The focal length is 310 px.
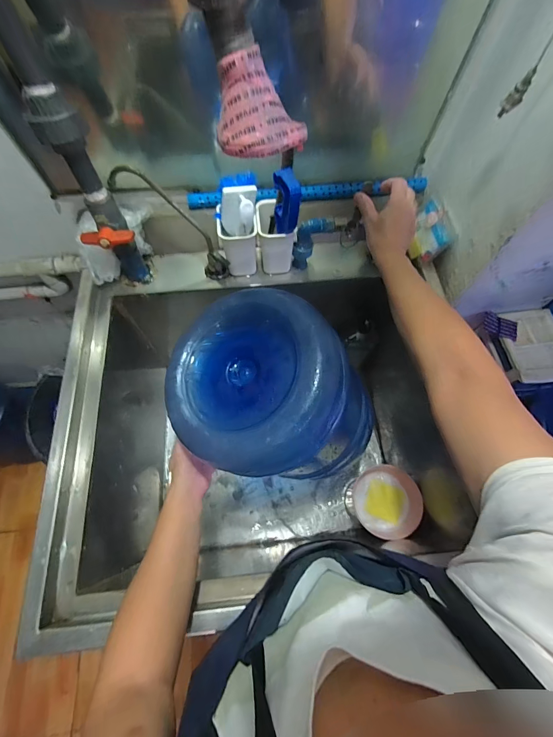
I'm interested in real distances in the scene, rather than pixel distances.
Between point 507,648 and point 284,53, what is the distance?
1.090 m

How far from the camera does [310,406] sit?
0.353 meters

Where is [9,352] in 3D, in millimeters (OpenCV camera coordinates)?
(-1100, -68, 1298)

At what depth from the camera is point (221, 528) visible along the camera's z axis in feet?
2.670

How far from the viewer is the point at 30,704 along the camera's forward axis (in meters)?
1.043

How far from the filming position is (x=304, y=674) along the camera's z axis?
209mm

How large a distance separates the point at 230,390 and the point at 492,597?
319 millimetres

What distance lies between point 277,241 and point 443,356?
35.8cm

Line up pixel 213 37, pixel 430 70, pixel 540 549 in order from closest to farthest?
1. pixel 540 549
2. pixel 430 70
3. pixel 213 37

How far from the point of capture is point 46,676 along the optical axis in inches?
42.82

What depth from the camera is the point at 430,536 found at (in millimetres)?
667

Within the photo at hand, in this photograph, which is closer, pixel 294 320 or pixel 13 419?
pixel 294 320

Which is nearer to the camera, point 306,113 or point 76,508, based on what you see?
point 76,508

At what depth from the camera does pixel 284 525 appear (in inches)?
31.96

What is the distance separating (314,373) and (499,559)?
0.225 m

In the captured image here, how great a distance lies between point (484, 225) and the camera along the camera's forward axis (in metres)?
0.522

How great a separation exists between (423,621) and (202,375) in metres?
0.340

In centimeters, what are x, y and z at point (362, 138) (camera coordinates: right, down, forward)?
(17.8, -47.9, 65.3)

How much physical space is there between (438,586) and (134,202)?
770 millimetres

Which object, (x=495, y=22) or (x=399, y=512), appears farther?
(x=399, y=512)

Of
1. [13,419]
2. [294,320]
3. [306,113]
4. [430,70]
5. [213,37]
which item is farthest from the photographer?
[13,419]

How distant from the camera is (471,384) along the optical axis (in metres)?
0.337

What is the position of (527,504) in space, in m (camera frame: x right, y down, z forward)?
(0.183, 0.099, 0.229)
